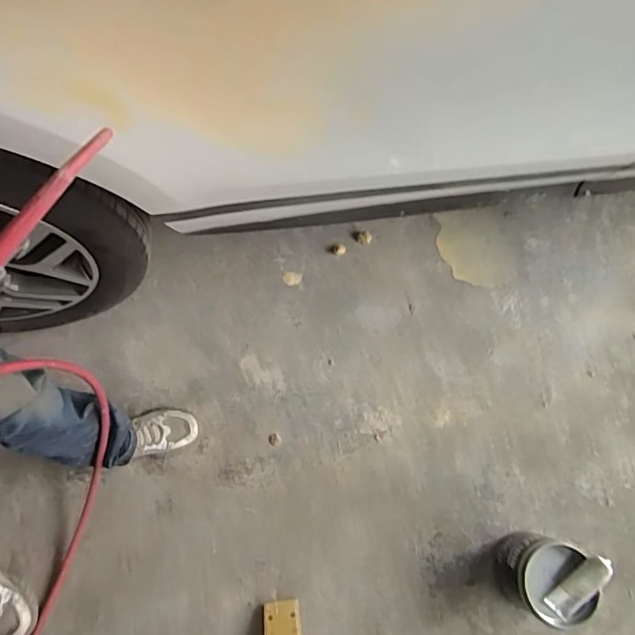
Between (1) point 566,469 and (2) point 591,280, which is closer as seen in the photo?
(1) point 566,469

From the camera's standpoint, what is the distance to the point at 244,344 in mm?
1226

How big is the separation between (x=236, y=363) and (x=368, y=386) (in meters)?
0.328

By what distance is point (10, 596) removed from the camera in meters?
1.001

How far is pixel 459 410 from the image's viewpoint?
3.790 feet

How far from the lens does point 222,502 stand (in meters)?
1.101

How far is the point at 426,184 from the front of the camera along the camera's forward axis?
33.62 inches

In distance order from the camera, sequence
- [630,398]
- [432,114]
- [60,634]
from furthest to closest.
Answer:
[630,398], [60,634], [432,114]

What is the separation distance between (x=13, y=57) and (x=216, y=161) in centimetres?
25.9

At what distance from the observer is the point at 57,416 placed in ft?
2.708

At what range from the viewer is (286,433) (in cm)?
115.0

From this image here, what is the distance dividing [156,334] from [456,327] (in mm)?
760

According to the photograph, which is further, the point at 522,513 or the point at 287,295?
the point at 287,295

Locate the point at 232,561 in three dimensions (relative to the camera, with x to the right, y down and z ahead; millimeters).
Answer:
(-183, 523, 1054)

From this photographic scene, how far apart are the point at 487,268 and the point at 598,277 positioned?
27.7cm

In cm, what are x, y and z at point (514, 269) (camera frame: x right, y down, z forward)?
(51.3, -12.6, 127.5)

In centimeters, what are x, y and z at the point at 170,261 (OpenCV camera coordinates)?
(-38.6, -14.7, 128.8)

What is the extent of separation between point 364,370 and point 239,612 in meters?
0.583

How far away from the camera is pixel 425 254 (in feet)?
4.290

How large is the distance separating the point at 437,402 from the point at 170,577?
2.307 feet

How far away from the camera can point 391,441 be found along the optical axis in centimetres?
113.8

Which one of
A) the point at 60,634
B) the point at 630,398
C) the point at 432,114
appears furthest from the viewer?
the point at 630,398

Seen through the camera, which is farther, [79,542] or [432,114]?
[79,542]
